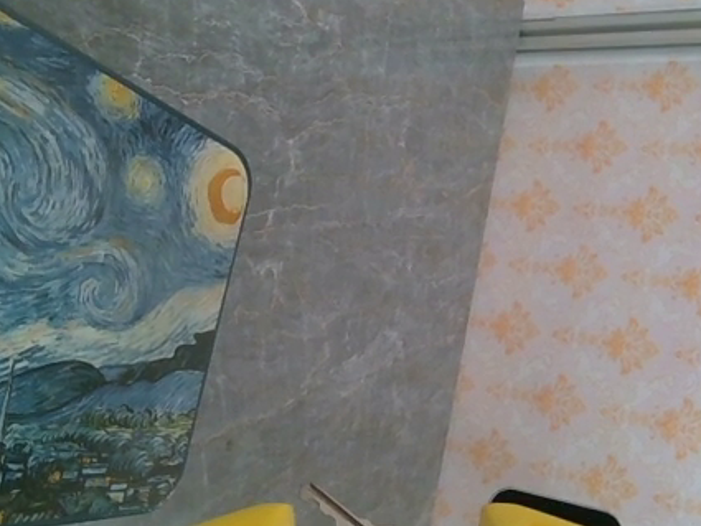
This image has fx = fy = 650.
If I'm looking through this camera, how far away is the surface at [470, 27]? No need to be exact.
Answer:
around 60 centimetres
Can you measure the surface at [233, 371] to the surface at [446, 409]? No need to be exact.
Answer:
around 35 centimetres
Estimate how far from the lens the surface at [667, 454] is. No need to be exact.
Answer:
around 61 centimetres
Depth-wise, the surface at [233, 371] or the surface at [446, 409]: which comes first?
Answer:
the surface at [233, 371]
